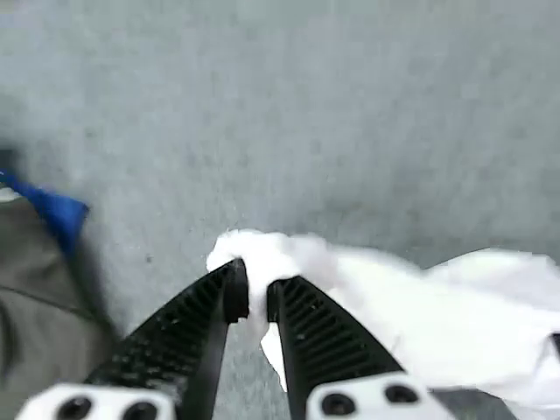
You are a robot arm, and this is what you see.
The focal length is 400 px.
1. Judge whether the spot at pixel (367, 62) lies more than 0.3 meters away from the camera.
Yes
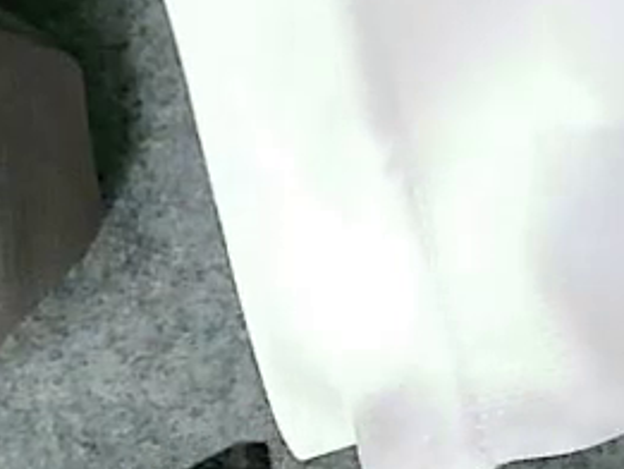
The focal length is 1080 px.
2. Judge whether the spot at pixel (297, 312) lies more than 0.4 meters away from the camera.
No
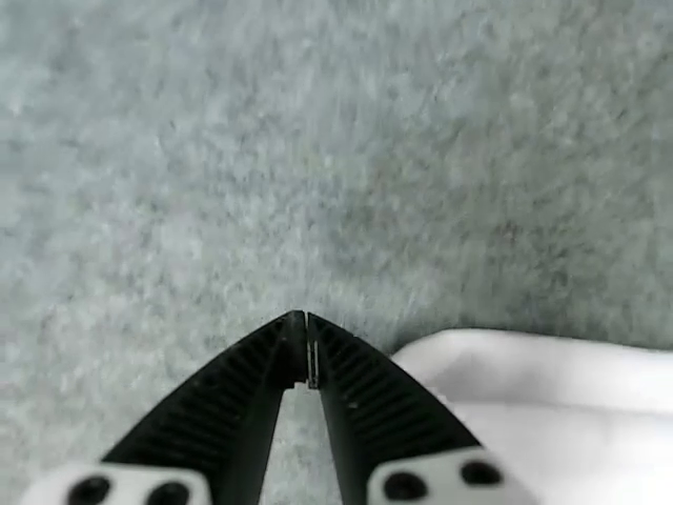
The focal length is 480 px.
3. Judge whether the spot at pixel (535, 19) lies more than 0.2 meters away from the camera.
No
